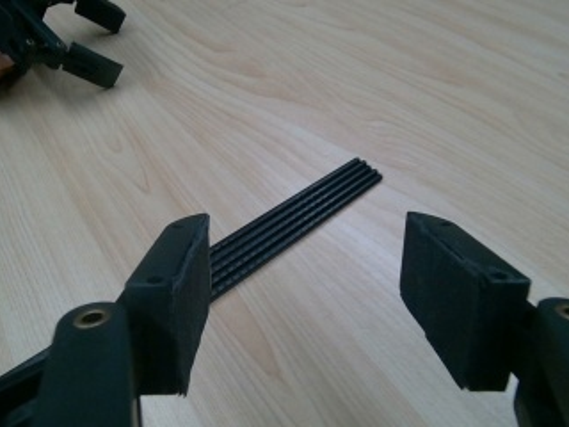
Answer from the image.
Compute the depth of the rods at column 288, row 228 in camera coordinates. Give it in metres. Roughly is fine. It's roughly 0.22 m from the lens.
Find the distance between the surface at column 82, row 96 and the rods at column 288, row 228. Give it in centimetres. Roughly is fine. The distance is about 22 cm.
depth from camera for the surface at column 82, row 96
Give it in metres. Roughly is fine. It's about 0.31 m away.
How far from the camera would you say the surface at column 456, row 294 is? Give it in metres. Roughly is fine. Depth: 0.08 m.
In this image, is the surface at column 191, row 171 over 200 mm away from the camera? Yes
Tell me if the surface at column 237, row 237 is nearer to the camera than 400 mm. Yes
